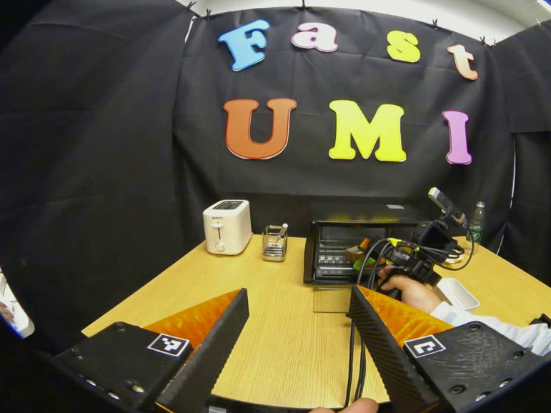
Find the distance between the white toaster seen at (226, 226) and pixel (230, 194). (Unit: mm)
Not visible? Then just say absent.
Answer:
299 mm
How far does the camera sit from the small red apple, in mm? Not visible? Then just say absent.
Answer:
absent
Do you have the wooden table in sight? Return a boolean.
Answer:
true
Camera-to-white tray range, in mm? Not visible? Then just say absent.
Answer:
336 mm
